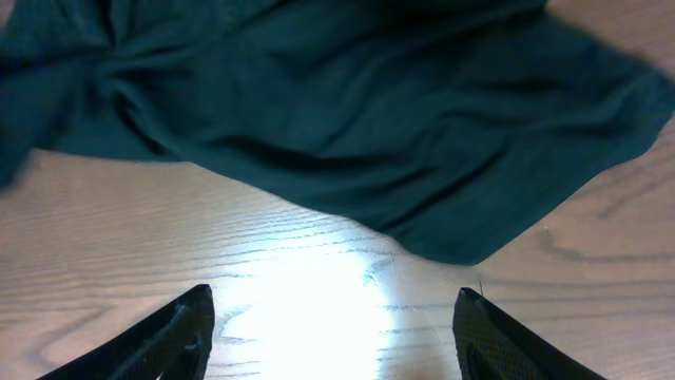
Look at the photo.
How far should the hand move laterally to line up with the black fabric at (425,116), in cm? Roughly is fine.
7cm to the right
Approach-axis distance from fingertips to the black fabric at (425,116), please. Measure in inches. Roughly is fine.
8in
